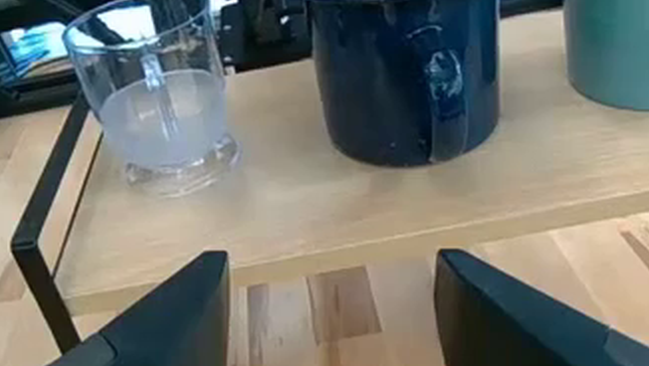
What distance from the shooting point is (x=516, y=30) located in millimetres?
431

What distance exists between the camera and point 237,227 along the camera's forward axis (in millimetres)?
297

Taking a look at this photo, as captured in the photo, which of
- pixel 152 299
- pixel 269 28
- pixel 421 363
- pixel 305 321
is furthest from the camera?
pixel 269 28

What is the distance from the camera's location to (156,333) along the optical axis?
73 mm

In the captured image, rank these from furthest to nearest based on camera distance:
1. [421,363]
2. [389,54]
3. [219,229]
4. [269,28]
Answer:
[269,28] > [421,363] > [219,229] > [389,54]

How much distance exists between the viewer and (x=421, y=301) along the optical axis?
44.8 centimetres

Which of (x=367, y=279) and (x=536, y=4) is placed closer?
(x=367, y=279)

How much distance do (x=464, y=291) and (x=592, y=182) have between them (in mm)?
218

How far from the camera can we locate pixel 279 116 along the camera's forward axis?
379 millimetres

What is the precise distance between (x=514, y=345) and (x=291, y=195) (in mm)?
236

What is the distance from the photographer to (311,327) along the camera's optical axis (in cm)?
44.2

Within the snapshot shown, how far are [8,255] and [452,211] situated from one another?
429mm

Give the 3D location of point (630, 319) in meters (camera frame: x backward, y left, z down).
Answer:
(-0.412, -0.187, 0.084)

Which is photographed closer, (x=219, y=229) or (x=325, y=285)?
(x=219, y=229)

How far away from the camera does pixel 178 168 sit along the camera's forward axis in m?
0.323

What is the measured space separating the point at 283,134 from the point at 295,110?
1.11 inches

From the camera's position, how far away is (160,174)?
0.325m

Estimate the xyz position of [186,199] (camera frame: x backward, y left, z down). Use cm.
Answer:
(-32.1, 7.0, 0.8)

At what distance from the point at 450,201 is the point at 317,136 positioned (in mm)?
94

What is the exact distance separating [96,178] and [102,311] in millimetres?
99

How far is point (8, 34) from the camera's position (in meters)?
0.985

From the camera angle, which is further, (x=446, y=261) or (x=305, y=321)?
(x=305, y=321)

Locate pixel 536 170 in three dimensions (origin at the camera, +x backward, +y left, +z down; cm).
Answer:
(-30.1, -9.6, -0.6)
